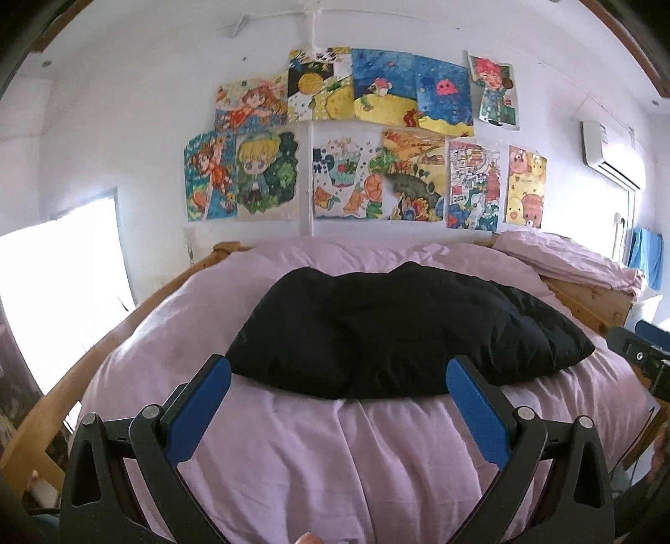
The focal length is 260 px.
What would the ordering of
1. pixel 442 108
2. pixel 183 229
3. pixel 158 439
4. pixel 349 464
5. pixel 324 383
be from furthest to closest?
1. pixel 183 229
2. pixel 442 108
3. pixel 324 383
4. pixel 349 464
5. pixel 158 439

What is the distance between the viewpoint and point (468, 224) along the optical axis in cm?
93.4

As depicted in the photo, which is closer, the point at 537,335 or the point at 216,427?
the point at 216,427

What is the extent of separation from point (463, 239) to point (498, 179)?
31.1 centimetres

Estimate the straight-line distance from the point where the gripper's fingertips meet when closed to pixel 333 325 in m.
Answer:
0.179

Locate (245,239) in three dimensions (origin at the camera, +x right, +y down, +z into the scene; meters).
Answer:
(-0.347, -0.150, 0.931)

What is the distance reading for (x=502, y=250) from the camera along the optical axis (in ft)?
2.596

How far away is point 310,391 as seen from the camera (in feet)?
0.815

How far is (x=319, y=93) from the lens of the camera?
2.231 ft

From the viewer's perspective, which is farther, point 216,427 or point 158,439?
point 216,427

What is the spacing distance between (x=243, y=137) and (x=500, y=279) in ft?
3.161

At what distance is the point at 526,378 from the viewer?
0.805 ft

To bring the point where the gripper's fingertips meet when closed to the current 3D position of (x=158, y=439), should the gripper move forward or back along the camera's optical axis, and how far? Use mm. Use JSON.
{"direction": "back", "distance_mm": 80}

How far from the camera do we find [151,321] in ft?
1.194

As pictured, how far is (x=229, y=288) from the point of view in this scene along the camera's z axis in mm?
495

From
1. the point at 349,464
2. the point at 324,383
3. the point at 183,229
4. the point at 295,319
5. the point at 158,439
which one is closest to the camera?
the point at 158,439

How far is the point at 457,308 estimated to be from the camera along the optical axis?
0.972 feet

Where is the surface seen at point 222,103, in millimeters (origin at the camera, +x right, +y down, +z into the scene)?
(-393, -604, 673)

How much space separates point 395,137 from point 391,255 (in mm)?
437

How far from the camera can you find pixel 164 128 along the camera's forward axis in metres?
0.705

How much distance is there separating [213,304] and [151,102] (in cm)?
93.7

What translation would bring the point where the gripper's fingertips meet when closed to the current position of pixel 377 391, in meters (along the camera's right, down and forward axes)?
(0.042, 0.081, 0.113)

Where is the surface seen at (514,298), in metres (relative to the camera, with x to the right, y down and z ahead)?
(0.305, 0.034, 0.365)

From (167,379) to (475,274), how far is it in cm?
77.5

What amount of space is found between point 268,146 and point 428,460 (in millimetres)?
950

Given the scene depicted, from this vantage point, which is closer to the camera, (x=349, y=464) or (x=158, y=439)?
(x=158, y=439)

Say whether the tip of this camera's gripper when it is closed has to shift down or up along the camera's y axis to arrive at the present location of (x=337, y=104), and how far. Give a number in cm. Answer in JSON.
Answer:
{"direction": "up", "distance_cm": 60.4}
